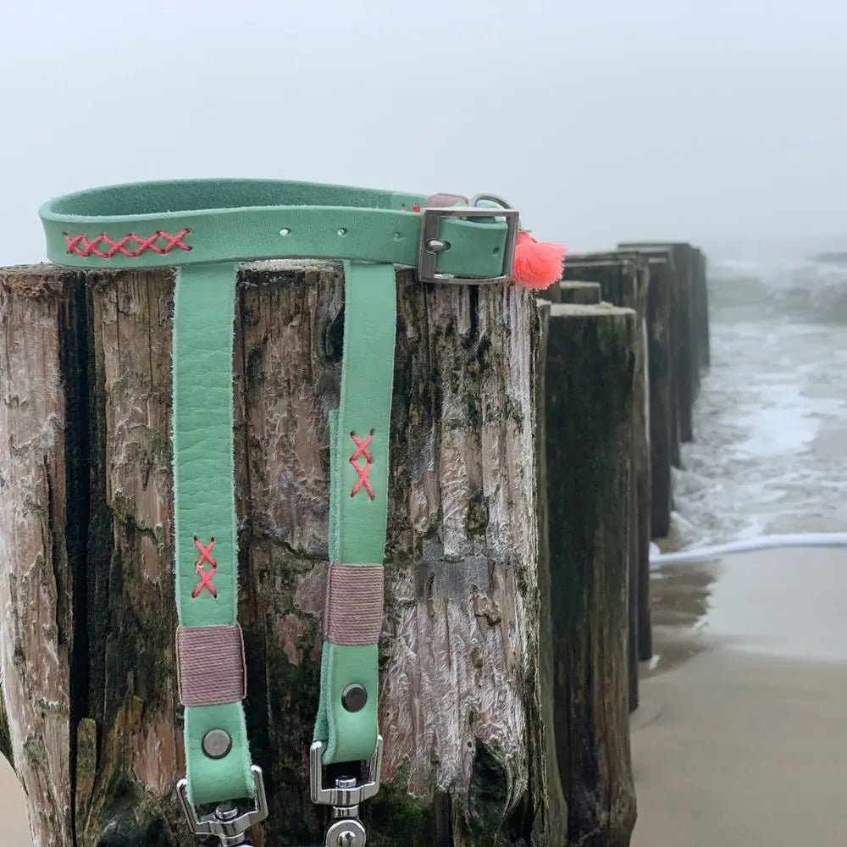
range to the pink embroidered x stitch located at (361, 467) ... 65 cm.
the weathered wooden post located at (629, 295) behind the metal buckle located at (440, 246) (depth) ... 120 cm.
larger camera distance the spot at (449, 676) or the spot at (758, 627) ... The spot at (758, 627).
the pink pom pom camera depth ... 68 cm.
depth of the brown elastic keeper loop located at (211, 665) ... 65 cm.
the spot at (477, 444) distance from lens ... 68 cm.
